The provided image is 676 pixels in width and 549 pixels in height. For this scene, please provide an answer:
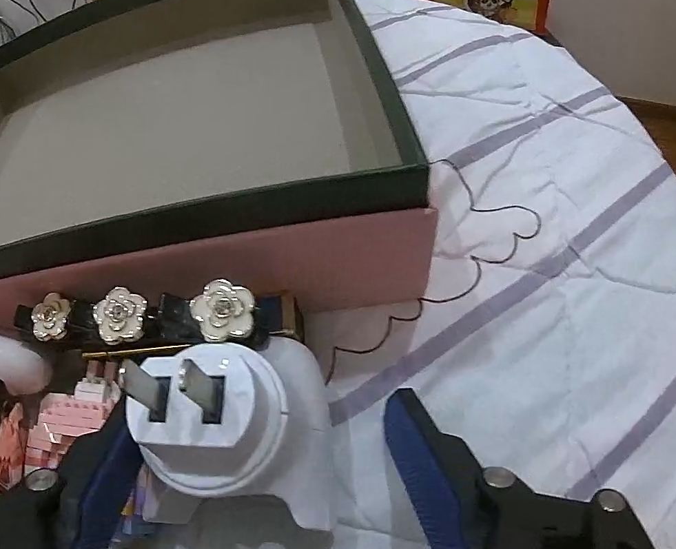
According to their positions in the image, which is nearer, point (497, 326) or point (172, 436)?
point (172, 436)

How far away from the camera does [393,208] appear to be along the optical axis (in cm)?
10.6

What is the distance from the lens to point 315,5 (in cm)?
25.0

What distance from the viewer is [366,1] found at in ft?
0.896

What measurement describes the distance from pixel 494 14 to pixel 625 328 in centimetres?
92.1

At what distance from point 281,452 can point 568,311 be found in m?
0.110

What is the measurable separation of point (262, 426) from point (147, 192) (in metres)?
0.140

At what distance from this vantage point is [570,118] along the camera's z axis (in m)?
0.186

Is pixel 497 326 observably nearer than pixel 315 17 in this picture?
Yes

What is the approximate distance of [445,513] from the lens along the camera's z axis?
0.074m

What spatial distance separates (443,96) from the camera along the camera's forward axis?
198 mm

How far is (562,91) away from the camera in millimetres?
198

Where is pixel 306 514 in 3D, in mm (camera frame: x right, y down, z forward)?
(-6, 57, 89)

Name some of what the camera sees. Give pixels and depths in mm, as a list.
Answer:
- white plug adapter (220, 430): 76 mm

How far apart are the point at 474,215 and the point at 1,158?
0.294 metres

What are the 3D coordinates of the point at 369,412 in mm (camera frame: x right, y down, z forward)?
(10, 42, 125)

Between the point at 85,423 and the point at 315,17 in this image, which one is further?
the point at 315,17

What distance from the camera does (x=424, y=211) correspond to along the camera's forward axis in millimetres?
108
